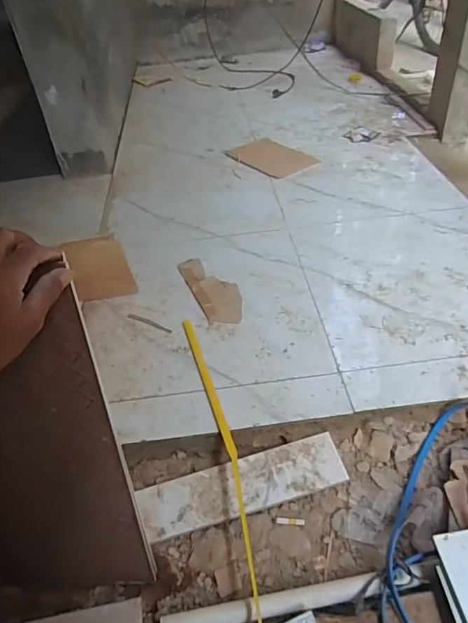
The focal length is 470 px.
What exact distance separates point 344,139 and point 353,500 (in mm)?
1326

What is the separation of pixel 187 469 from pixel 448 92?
5.060 feet

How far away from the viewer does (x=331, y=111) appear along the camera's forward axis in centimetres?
188.4

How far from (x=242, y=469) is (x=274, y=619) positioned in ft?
0.721

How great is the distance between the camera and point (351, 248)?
44.62 inches

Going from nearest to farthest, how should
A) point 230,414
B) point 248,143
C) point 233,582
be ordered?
point 233,582
point 230,414
point 248,143

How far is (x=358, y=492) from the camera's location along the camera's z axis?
744 mm

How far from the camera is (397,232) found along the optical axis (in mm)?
1179

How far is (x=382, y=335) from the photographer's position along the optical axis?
916 mm

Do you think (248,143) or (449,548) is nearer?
(449,548)

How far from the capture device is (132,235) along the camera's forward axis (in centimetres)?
125.9

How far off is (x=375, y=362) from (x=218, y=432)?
0.316 m

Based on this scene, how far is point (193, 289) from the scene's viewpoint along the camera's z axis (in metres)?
1.063

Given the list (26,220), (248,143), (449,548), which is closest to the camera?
(449,548)

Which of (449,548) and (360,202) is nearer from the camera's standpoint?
(449,548)

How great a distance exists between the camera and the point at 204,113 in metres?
1.937

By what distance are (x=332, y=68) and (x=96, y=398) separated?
2489mm

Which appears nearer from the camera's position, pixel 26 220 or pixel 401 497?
pixel 401 497

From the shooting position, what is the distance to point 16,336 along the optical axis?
0.376 meters

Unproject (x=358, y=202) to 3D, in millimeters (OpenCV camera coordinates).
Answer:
(351, -307, 1312)

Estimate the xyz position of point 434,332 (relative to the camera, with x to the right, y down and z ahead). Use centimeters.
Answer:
(39.1, 4.1, 91.0)

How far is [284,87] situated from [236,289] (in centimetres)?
153.7

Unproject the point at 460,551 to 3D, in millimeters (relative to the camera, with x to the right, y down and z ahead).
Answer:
(292, 309, 607)
